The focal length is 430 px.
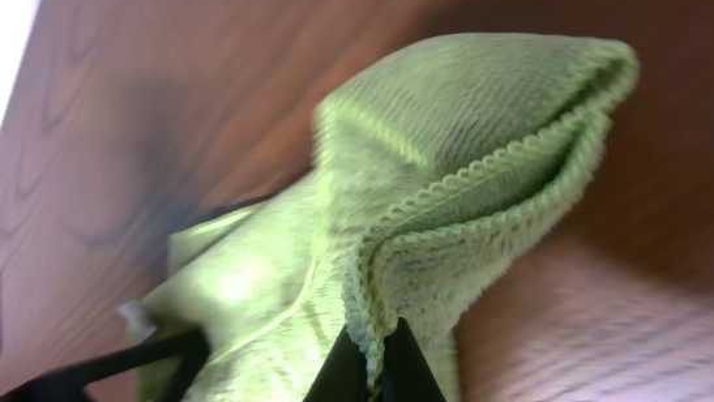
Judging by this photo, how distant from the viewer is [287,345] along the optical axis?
18.9 centimetres

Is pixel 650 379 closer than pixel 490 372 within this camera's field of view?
Yes

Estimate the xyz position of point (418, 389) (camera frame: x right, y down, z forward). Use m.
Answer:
(0.009, 0.028, 0.062)

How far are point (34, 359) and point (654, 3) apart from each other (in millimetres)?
593

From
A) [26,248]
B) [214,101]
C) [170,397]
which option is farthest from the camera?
[26,248]

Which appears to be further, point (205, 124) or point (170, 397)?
point (205, 124)

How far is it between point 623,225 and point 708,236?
1.9 centimetres

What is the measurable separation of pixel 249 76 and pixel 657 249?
0.190 metres

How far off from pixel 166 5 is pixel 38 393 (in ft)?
0.726

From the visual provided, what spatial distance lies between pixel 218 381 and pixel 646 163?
209 mm

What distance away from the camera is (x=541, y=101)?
113mm

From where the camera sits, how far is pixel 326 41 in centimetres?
18.5

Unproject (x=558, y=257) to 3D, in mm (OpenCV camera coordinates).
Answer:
(62, 18, 129)

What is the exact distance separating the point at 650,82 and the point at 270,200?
0.155 metres

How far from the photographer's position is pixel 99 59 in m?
0.331

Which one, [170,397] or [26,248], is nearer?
[170,397]

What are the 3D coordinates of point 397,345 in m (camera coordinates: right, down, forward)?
(0.007, 0.026, 0.077)

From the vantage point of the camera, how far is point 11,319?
1.665 ft

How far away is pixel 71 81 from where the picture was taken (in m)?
0.368

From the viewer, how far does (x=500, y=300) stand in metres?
0.141

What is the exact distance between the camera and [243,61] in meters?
0.222

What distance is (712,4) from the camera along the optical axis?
10.3 centimetres

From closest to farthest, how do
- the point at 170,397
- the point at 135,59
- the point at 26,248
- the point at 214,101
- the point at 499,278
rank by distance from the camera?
the point at 499,278, the point at 170,397, the point at 214,101, the point at 135,59, the point at 26,248
